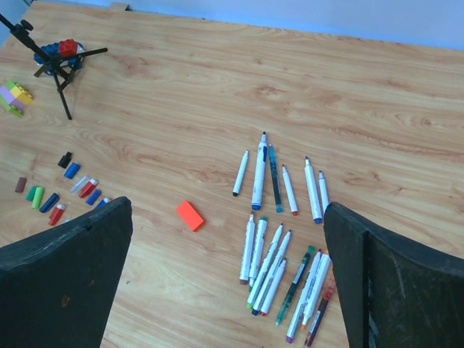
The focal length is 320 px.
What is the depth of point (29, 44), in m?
0.615
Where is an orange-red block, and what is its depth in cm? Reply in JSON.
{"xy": [187, 213], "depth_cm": 52.6}
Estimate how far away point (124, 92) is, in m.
0.677
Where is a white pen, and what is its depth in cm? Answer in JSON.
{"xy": [262, 151], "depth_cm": 53.8}
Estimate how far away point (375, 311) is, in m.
0.093
